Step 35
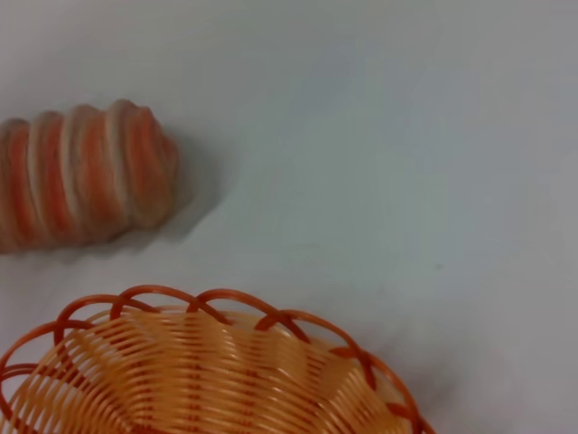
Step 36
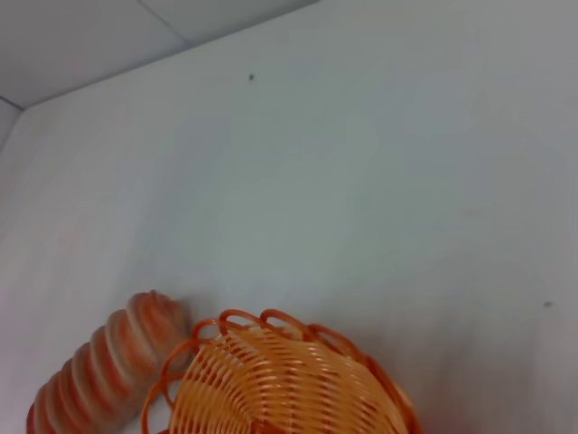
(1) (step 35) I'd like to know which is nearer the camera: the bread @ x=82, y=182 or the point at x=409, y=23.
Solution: bread @ x=82, y=182
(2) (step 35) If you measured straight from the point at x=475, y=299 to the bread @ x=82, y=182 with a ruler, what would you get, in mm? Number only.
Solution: 181
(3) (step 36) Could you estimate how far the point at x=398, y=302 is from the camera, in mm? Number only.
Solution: 292
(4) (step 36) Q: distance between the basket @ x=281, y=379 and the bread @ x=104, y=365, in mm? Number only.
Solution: 148
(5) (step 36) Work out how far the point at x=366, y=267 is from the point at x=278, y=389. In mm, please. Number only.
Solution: 86
